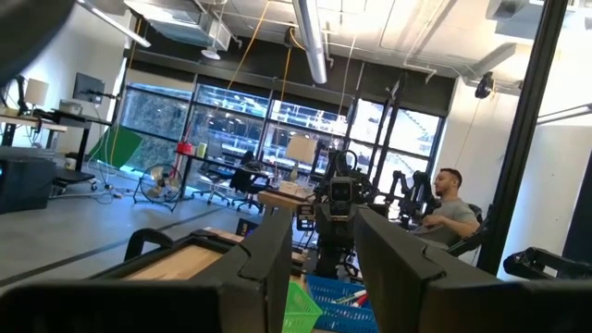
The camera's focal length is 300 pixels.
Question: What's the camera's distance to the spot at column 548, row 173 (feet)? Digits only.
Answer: 11.0

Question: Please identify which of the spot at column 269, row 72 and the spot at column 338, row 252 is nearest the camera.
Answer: spot at column 338, row 252

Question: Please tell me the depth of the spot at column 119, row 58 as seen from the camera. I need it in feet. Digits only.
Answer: 15.3

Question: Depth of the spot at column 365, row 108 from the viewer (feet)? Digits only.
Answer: 15.2

